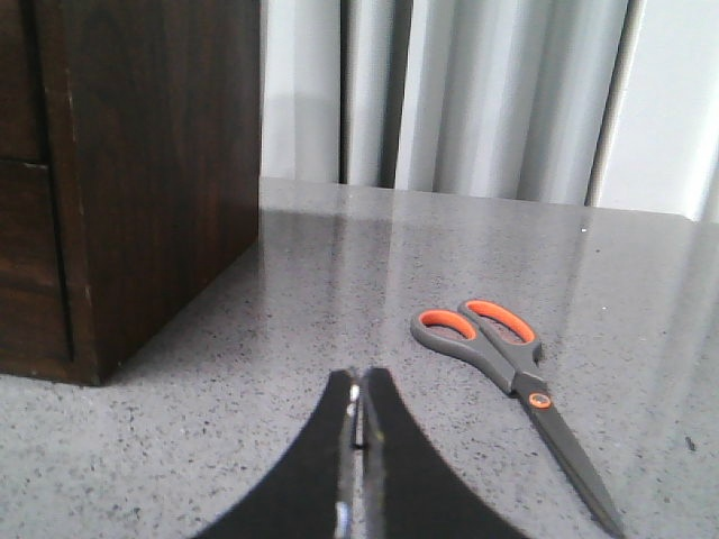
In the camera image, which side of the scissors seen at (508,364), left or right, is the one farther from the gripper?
right
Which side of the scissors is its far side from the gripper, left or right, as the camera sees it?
right
